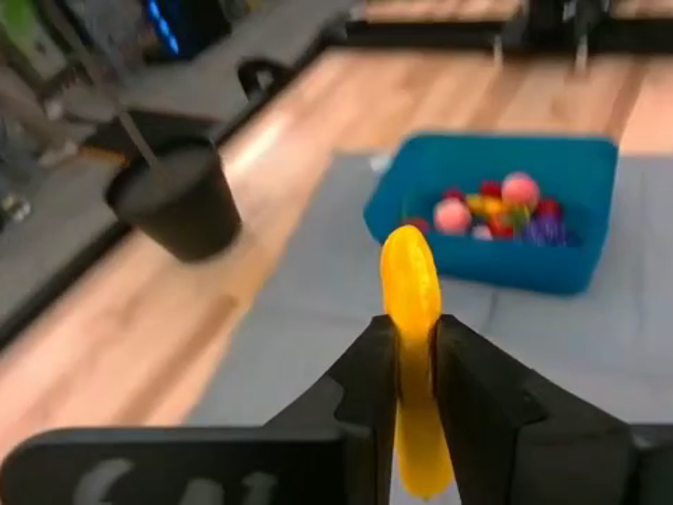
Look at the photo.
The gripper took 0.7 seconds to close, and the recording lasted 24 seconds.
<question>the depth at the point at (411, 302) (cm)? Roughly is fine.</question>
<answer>10 centimetres</answer>
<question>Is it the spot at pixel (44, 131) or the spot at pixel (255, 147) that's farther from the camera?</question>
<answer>the spot at pixel (44, 131)</answer>
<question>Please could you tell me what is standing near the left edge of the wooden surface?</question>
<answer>A black, cup-shaped container</answer>
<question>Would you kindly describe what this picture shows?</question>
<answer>A black gripper holds a long yellow object above a wooden table with a grey covering, a bin of colourful items and a dark container.</answer>
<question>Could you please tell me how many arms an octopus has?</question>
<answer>An octopus has eight arms.</answer>
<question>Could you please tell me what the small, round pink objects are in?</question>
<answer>The round pink objects are in a teal bin.</answer>
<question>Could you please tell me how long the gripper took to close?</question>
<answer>0.7 seconds</answer>
